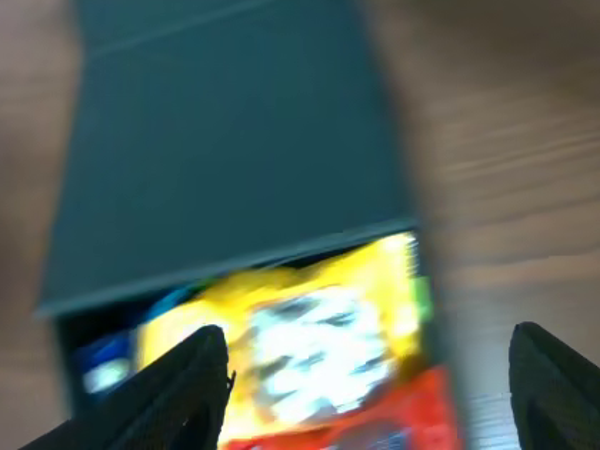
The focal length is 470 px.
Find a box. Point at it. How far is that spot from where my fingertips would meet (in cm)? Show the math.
Where the fingertips would meet: at (360, 361), depth ≈ 9.5 cm
Box: at (233, 173), depth ≈ 24.7 cm
Forward = object depth - fingertip depth = 24.7 - 9.5 = 15.2 cm
Right of the fingertips ≈ -6.8 cm
Down from the fingertips ≈ -4.4 cm
Straight-line distance = √(forward² + right² + down²) = √(15.2² + (-6.8)² + (-4.4)²) = 17.2 cm
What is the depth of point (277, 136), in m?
0.252
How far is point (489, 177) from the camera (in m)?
0.290
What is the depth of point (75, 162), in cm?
27.2
